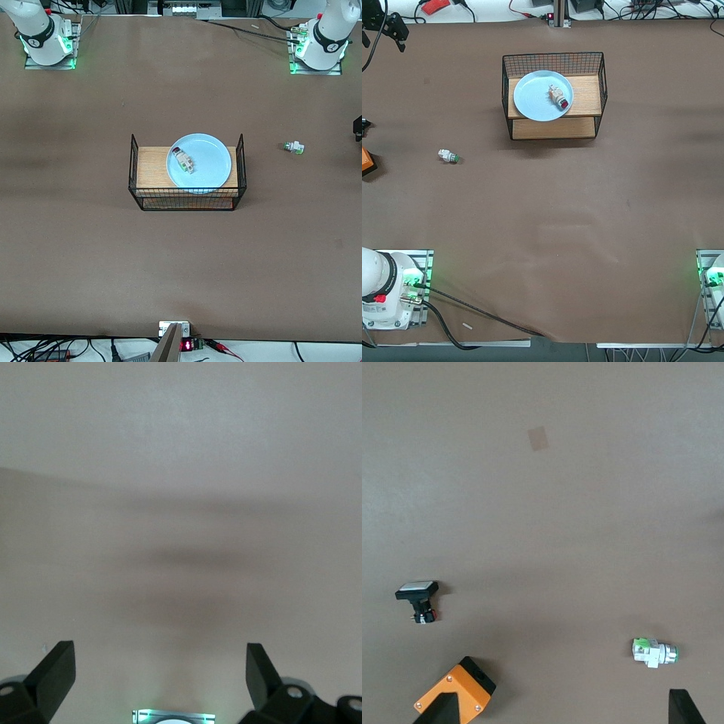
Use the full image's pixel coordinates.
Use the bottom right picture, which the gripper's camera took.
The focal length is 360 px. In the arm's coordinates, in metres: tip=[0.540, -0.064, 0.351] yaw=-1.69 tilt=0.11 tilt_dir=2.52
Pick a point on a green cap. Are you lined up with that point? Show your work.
Green cap: at (654, 654)
Spot straight below the gripper: (595, 560)
Error right in the image ≈ 0.083 m
Error up in the image ≈ -0.128 m
Image right, in the arm's axes = (cos(yaw), sin(yaw)) = (cos(-1.69), sin(-1.69)) = (-0.119, -0.993)
Image up, in the arm's axes = (-sin(yaw), cos(yaw)) = (0.993, -0.119)
Move = error right × image right + error up × image up = 0.083 × (-0.119, -0.993) + (-0.128) × (0.993, -0.119) = (-0.137, -0.067) m
Goal = tip + move = (0.540, -0.064) + (-0.137, -0.067) = (0.403, -0.131) m
Distance to move = √((-0.137)² + (-0.067)²) = 0.153 m
Lined up (within 0.02 m)? 0.153 ≥ 0.02, so no
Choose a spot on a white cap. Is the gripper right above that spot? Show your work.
White cap: at (417, 595)
Spot straight below the gripper: (595, 560)
Error right in the image ≈ -0.254 m
Error up in the image ≈ -0.040 m
Image right, in the arm's axes = (cos(yaw), sin(yaw)) = (cos(-1.69), sin(-1.69)) = (-0.119, -0.993)
Image up, in the arm's axes = (-sin(yaw), cos(yaw)) = (0.993, -0.119)
Move = error right × image right + error up × image up = -0.254 × (-0.119, -0.993) + (-0.040) × (0.993, -0.119) = (-0.009, 0.257) m
Goal = tip + move = (0.540, -0.064) + (-0.009, 0.257) = (0.531, 0.193) m
Distance to move = √((-0.009)² + 0.257²) = 0.257 m
Lined up (within 0.02 m)? 0.257 ≥ 0.02, so no
